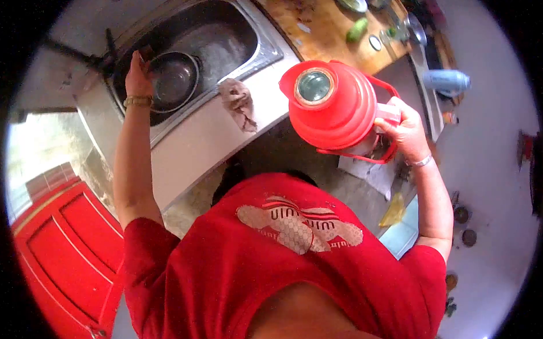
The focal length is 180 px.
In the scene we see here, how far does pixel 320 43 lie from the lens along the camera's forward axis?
457 mm

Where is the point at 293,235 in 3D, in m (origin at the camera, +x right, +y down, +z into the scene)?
(0.027, 0.083, 0.211)

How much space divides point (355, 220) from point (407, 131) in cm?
16.6

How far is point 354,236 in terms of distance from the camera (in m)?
0.22

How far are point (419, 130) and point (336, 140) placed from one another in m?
0.14

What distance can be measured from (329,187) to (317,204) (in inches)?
52.34

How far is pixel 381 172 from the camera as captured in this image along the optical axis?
167.1 cm

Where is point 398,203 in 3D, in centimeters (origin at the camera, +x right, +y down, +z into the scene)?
(156.5, 41.2, 174.4)

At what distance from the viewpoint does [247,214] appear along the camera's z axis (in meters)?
0.23

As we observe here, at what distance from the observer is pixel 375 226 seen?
184.2 centimetres

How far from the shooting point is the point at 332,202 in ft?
0.94

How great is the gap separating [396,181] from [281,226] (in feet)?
6.85

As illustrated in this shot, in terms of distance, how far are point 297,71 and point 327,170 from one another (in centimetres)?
133.3

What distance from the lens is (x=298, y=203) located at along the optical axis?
280 mm

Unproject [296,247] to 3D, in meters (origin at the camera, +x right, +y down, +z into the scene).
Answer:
(0.030, 0.094, 0.198)

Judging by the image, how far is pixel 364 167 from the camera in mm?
1542

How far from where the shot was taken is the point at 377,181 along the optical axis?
66.24 inches
